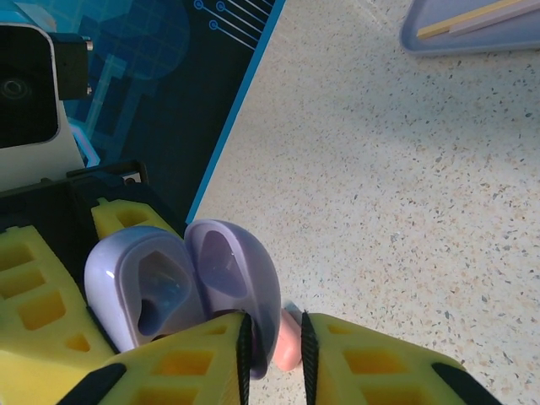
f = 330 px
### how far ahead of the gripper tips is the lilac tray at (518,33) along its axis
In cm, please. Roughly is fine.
20 cm or so.

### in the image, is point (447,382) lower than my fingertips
Yes.

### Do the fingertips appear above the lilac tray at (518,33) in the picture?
No.

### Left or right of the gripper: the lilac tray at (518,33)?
Right.

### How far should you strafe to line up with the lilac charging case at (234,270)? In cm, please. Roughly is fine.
For the lilac charging case at (234,270): 1 cm to the left.

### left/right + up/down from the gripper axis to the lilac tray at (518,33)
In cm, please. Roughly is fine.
In the tool frame, pointing the fingers straight at the lilac tray at (518,33) calls for a shift of 17 cm to the right and 8 cm up.

